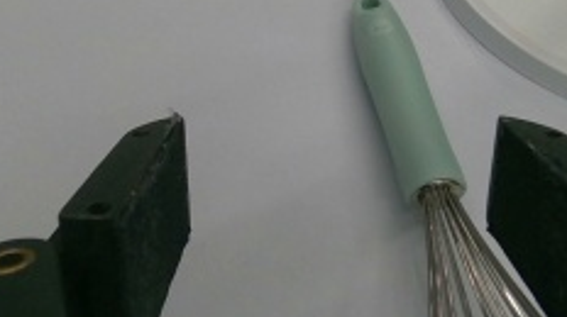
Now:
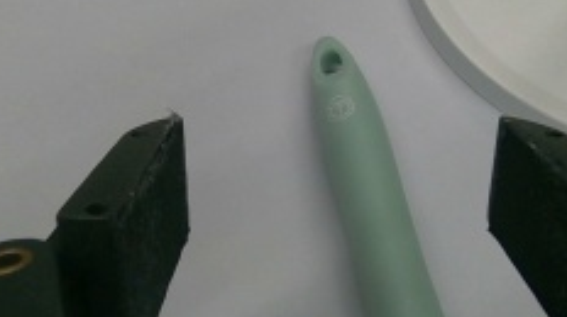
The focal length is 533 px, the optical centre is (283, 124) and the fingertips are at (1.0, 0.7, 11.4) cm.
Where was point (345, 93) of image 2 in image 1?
[385, 18]
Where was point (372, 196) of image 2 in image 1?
[406, 88]
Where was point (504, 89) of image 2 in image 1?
[516, 45]
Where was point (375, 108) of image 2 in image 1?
[407, 34]
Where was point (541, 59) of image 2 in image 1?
[546, 29]
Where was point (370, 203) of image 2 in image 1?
[404, 93]
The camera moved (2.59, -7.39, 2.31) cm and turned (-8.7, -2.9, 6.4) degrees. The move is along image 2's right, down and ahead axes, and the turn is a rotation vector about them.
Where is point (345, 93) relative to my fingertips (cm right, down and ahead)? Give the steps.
Same point in image 1: (385, 18)
Lens distortion: small
Corrected for the turn = (385, 18) rotated by (8.7, 2.9, -6.4) degrees = (401, -84)
Parallax in y = -84 - 93 = -177 px
Pixels from centre = -84 - 124 = -208 px
Depth = (focal length * move down - pixels from centre * move ahead) / parallax = (533 * (-7.39) - (-208) * 2.31) / (-177) = (-3938.87 - (-480.48)) / (-177) = -3458.39 / (-177) = 19.5 cm
Right of the camera = (x - centre x) * depth / focal length = (345 - 283) * 19.5 / 533 = 2.3 cm
Down from the camera = (y - centre y) * depth / focal length = (93 - 124) * 19.5 / 533 = -1.1 cm
Offset = (right, down, depth) - fingertips = (2.3, -1.1, 19.5) - (1.0, 0.7, 11.4) = (1.3, -1.8, 8.1) cm
Would closing now pinch that exact spot? no
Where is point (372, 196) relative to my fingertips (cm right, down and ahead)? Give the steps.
Same point in image 1: (406, 88)
Lens distortion: small
Corrected for the turn = (406, 88) rotated by (8.7, 2.9, -6.4) degrees = (429, -11)
Parallax in y = -11 - 196 = -207 px
Pixels from centre = -11 - 124 = -135 px
Depth = (focal length * move down - pixels from centre * move ahead) / parallax = (533 * (-7.39) - (-135) * 2.31) / (-207) = (-3938.87 - (-311.85)) / (-207) = -3627.02 / (-207) = 17.5 cm
Right of the camera = (x - centre x) * depth / focal length = (372 - 283) * 17.5 / 533 = 2.9 cm
Down from the camera = (y - centre y) * depth / focal length = (196 - 124) * 17.5 / 533 = 2.4 cm
Offset = (right, down, depth) - fingertips = (2.9, 2.4, 17.5) - (1.0, 0.7, 11.4) = (1.9, 1.7, 6.1) cm
Would closing now pinch that exact spot? no
